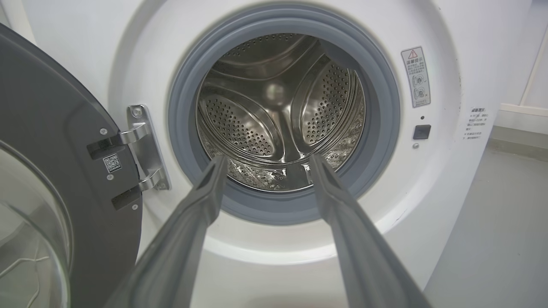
dist point [40, 18] to point [128, 131]? [centimetres] Return JSON.
Answer: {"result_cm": 16.6}
What depth does the camera see point [171, 25] at? [centimetres] Return JSON.
Answer: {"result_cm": 25.8}
Looking at this photo, what's the depth of point [189, 151]? [centimetres] Return JSON.
Answer: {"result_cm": 33.3}
Distance from camera to point [463, 187] minus distance to point [128, 131]: what is it? [centimetres] Return JSON.
Answer: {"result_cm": 6.2}
How far is point [495, 11] from me, looking through this camera? [centimetres] Return JSON.
Answer: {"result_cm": 23.3}
What is the direct line distance between point [189, 151] and point [171, 25]? [centimetres] Return JSON.
Answer: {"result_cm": 17.5}
Range to point [358, 65]? [centimetres] Return JSON.
Answer: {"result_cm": 31.4}
Looking at this photo, what's the depth of point [40, 18]? [centimetres] Return JSON.
Answer: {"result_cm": 23.4}
